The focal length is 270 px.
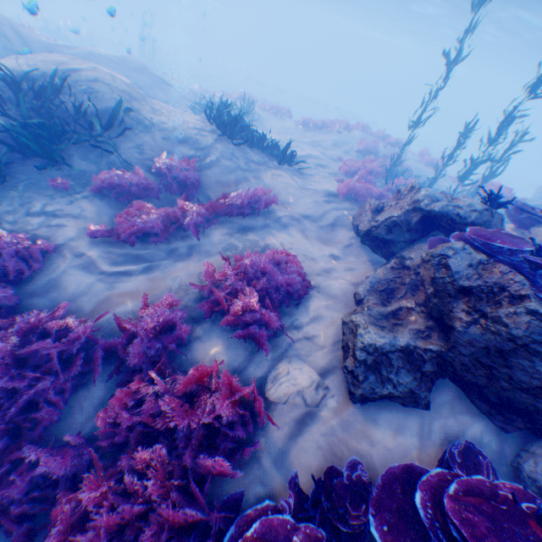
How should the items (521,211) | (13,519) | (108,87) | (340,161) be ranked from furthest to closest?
(340,161) → (108,87) → (521,211) → (13,519)

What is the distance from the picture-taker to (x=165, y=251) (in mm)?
5805

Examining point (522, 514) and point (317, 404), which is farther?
point (317, 404)

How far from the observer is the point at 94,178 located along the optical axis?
636 centimetres

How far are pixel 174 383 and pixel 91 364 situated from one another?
1363mm

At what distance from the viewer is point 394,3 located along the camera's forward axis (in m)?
32.0

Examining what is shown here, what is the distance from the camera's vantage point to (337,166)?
13273 millimetres

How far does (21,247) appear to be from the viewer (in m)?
4.65

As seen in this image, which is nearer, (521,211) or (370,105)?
(521,211)

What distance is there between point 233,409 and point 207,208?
492 cm

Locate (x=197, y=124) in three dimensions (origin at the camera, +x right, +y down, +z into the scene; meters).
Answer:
(-2.51, -5.04, 9.30)

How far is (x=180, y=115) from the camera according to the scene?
9.30 m

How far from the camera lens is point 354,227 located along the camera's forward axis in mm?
7461

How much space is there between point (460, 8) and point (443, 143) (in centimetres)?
3164

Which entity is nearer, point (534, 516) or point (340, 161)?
point (534, 516)

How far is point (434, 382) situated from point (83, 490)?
4.70 metres

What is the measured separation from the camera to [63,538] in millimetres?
2971

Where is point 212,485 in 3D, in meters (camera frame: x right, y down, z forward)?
(-0.71, 2.62, 3.31)

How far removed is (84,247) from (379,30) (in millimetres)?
68921

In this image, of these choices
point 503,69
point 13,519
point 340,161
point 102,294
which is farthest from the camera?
point 503,69

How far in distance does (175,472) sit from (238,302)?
2.33 metres

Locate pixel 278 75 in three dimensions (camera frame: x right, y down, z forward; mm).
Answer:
(1771, -48036, 66688)

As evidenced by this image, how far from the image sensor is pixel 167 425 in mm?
3361
